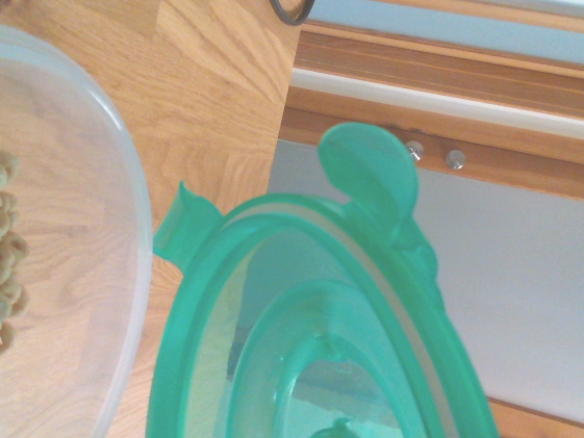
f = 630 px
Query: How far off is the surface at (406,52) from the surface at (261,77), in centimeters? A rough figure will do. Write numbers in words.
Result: one hundred twenty-nine centimetres
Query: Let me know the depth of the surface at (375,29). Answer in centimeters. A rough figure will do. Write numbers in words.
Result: one hundred sixty-three centimetres
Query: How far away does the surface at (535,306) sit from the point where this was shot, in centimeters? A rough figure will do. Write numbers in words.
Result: two hundred eight centimetres
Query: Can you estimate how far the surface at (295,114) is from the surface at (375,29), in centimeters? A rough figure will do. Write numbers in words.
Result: fifty centimetres
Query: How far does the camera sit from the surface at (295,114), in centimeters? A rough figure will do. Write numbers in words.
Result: two hundred six centimetres
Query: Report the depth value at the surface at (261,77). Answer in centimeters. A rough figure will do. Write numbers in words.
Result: fifty centimetres
